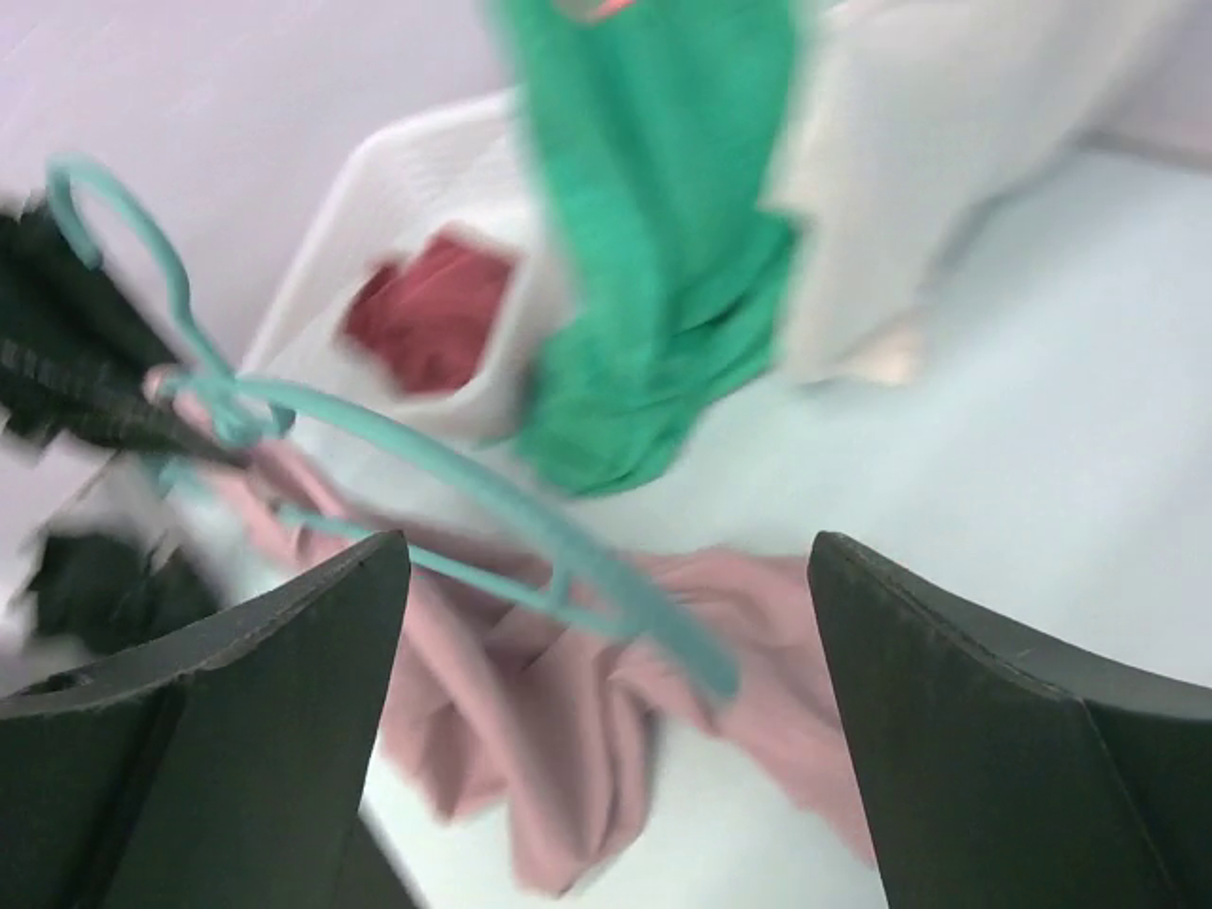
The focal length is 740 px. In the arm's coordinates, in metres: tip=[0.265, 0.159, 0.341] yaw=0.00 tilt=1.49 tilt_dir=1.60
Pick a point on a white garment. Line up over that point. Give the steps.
White garment: at (928, 103)
Going straight down, the gripper lands at: (817, 799)
Offset right in the image ≈ 0.118 m
Offset up in the image ≈ 0.254 m
Image right, in the arm's axes = (cos(yaw), sin(yaw)) = (cos(0.00), sin(0.00)) = (1.000, 0.000)
Image up, in the arm's axes = (-sin(yaw), cos(yaw)) = (0.000, 1.000)
Move = offset right × image right + offset up × image up = 0.118 × (1.000, 0.000) + 0.254 × (0.000, 1.000) = (0.118, 0.254) m
Target = tip + move = (0.265, 0.159) + (0.118, 0.254) = (0.383, 0.413) m
Length of the move = √(0.118² + 0.254²) = 0.280 m
Already lined up (within 0.02 m)? 0.280 ≥ 0.02, so no
